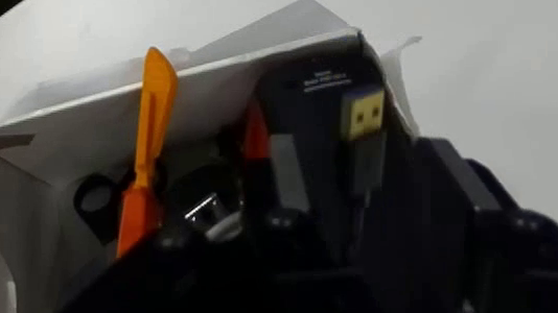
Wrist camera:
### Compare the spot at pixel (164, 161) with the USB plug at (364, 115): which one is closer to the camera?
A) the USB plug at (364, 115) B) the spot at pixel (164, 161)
A) the USB plug at (364, 115)

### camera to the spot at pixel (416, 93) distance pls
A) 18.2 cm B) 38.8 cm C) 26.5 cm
B) 38.8 cm

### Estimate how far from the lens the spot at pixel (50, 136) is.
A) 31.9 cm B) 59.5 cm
A) 31.9 cm

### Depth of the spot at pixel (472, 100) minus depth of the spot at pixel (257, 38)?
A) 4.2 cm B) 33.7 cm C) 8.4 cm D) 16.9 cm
C) 8.4 cm

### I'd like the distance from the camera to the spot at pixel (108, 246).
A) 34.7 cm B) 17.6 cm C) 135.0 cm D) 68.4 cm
A) 34.7 cm

